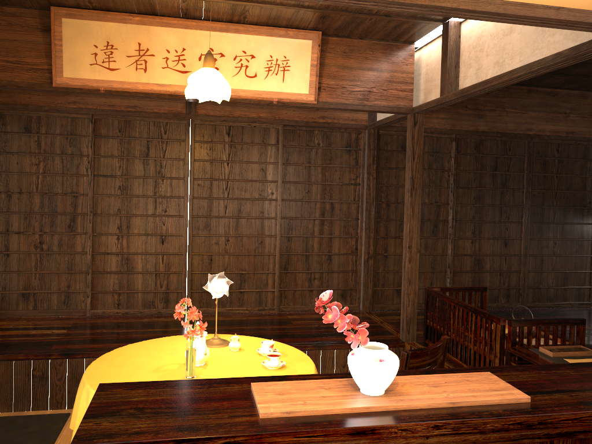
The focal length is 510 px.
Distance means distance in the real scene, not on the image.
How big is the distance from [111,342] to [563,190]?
17.2 feet

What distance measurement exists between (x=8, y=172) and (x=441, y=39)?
415 cm

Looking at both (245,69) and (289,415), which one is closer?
(289,415)

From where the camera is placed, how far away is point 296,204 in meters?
5.52

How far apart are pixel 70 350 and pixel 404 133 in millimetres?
3947

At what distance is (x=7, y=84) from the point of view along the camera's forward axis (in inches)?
150

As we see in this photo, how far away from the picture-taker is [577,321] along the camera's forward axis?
3.37m

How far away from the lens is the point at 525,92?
5.95m

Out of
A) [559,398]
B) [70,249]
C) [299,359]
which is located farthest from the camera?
[70,249]

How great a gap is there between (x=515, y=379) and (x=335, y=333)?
268 cm

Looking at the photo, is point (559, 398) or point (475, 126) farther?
point (475, 126)

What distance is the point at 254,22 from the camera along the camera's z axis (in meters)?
4.01

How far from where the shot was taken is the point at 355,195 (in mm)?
5649

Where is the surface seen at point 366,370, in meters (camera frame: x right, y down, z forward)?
(0.25, 0.57, 1.80)

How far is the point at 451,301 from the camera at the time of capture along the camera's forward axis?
393cm

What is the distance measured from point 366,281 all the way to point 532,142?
256cm

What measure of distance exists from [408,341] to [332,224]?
1594 mm

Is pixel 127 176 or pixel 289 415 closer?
pixel 289 415

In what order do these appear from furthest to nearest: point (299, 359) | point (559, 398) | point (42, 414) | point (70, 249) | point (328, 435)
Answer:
point (70, 249), point (42, 414), point (299, 359), point (559, 398), point (328, 435)

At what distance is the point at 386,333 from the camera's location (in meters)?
4.77

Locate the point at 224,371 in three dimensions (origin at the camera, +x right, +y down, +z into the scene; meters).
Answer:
(-0.40, 0.93, 2.90)

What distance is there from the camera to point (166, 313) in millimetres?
5220

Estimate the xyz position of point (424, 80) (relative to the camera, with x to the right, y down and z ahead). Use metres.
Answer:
(1.12, -1.10, 4.46)
